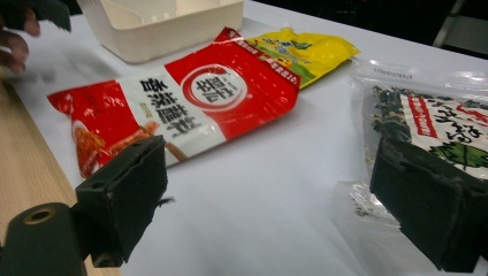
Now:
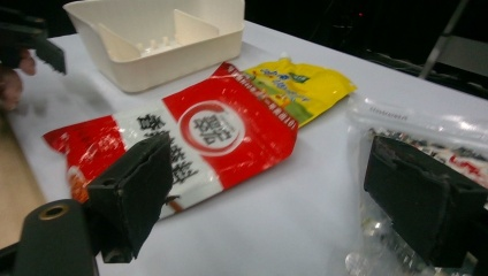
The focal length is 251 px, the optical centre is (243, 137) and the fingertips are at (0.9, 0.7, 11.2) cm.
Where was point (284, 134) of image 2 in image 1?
[287, 90]
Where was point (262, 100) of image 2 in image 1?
[265, 61]
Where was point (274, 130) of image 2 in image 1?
[277, 87]
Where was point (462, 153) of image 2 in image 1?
[469, 105]
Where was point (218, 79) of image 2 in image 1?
[219, 45]
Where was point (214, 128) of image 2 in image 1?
[217, 88]
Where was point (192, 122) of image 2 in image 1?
[195, 83]
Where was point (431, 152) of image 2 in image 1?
[436, 103]
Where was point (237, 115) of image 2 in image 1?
[240, 76]
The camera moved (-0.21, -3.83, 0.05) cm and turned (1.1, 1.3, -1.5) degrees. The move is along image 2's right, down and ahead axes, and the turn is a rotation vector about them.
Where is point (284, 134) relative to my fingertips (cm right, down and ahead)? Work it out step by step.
In image 1: (287, 90)
Lens distortion: small
Without the rotation = (287, 90) rotated by (-1.1, -1.3, 1.5) degrees = (282, 96)
Disparity in y = 96 - 134 = -38 px
Pixels from centre = 96 - 137 = -41 px
Depth = (focal length * move down - pixels from centre * move ahead) / disparity = (251 * (-3.83) - (-41) * 0.05) / (-38) = (-961.33 - (-2.05)) / (-38) = -959.28 / (-38) = 25.2 cm
Right of the camera = (x - centre x) * depth / focal length = (284 - 243) * 25.2 / 251 = 4.1 cm
Down from the camera = (y - centre y) * depth / focal length = (134 - 137) * 25.2 / 251 = -0.3 cm
Offset = (right, down, depth) - fingertips = (4.1, -0.3, 25.2) - (0.9, 0.7, 11.2) = (3.2, -1.0, 14.0) cm
Between the fingers? no
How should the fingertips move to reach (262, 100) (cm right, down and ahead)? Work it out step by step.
In image 1: (265, 61)
Lens distortion: small
Without the rotation = (265, 61) rotated by (-1.1, -1.3, 1.5) degrees = (261, 67)
Disparity in y = 67 - 100 = -33 px
Pixels from centre = 67 - 137 = -70 px
Depth = (focal length * move down - pixels from centre * move ahead) / disparity = (251 * (-3.83) - (-70) * 0.05) / (-33) = (-961.33 - (-3.5)) / (-33) = -957.83 / (-33) = 29.0 cm
Right of the camera = (x - centre x) * depth / focal length = (262 - 243) * 29.0 / 251 = 2.2 cm
Down from the camera = (y - centre y) * depth / focal length = (100 - 137) * 29.0 / 251 = -4.3 cm
Offset = (right, down, depth) - fingertips = (2.2, -4.3, 29.0) - (0.9, 0.7, 11.2) = (1.3, -5.0, 17.8) cm
Between the fingers? no
